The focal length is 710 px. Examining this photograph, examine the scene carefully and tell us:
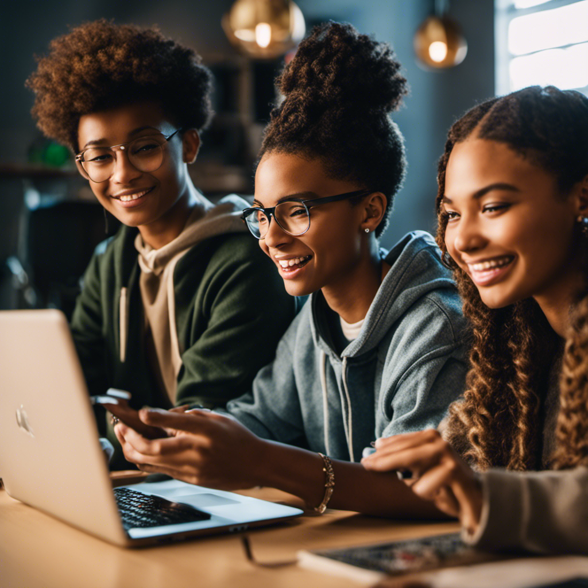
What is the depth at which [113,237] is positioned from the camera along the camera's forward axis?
1.91 metres

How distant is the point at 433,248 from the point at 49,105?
39.8 inches

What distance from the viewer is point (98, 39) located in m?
1.67

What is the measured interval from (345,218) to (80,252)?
7.12 feet

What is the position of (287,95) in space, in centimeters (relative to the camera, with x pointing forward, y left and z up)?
(135, 1, 38)

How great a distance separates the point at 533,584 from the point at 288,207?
0.77 m

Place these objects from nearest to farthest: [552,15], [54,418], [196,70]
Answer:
[54,418] < [196,70] < [552,15]

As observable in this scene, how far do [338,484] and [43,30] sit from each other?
15.2 ft

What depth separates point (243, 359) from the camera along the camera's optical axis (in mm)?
1536

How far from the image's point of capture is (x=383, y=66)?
132 centimetres

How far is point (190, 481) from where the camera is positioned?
2.93 ft

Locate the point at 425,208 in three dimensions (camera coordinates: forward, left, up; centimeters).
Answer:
(530, -99, 64)

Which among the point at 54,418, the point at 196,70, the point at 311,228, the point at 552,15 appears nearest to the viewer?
the point at 54,418

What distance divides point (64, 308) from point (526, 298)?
194 cm

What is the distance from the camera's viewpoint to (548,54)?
4.91 meters

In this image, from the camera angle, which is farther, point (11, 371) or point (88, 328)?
point (88, 328)

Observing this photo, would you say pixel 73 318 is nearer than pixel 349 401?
No

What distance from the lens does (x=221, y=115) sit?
193 inches

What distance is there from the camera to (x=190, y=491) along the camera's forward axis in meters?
1.13

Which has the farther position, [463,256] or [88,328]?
[88,328]

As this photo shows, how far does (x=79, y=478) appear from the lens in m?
0.82

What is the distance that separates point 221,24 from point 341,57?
4328 millimetres

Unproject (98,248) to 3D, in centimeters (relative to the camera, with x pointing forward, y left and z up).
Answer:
(201, 56, 13)
